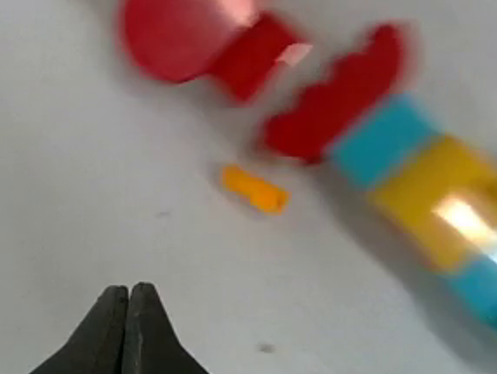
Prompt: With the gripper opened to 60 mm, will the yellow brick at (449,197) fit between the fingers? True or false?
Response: true

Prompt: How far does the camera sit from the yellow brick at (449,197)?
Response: 8.4 in

